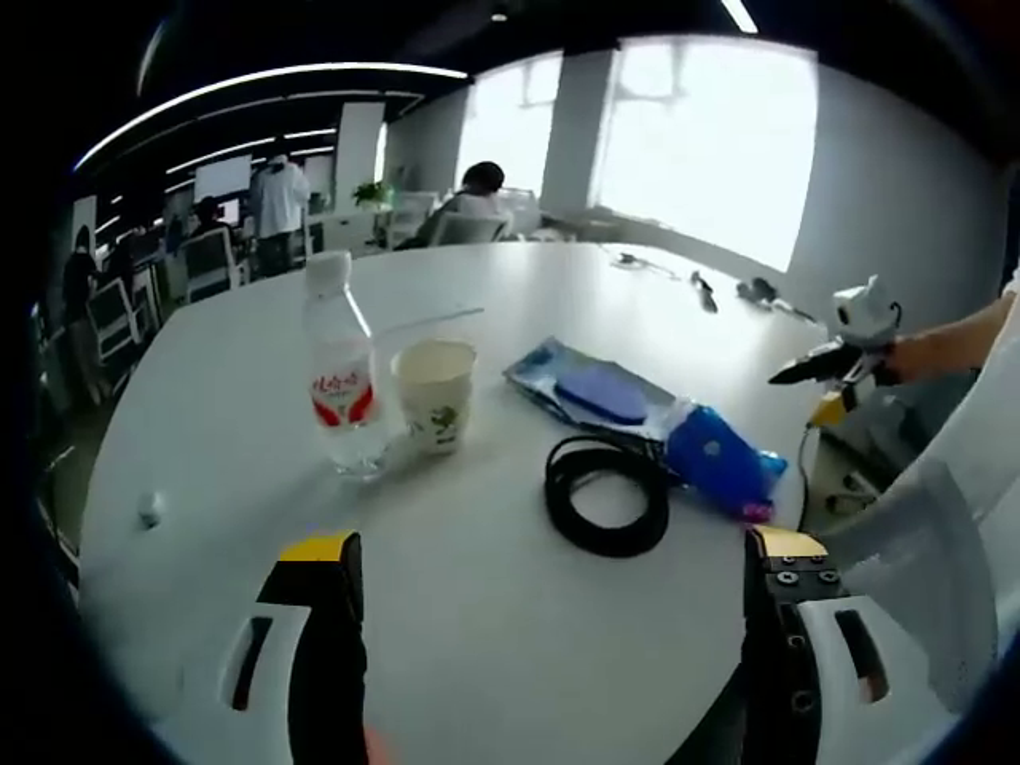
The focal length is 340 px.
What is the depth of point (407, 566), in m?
0.195
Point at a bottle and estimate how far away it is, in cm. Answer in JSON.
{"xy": [345, 405], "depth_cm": 20.1}
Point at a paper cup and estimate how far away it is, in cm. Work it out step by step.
Location: (434, 370)
Edges: (434, 340), (434, 453)
Span in the image = 453 − 340 = 113 px
True span ≈ 10.1 cm
Depth = focal length × true span ÷ span in the image = 340 × 10.1 ÷ 113 = 30.4 cm
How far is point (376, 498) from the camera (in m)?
0.238
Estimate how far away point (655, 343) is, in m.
0.570
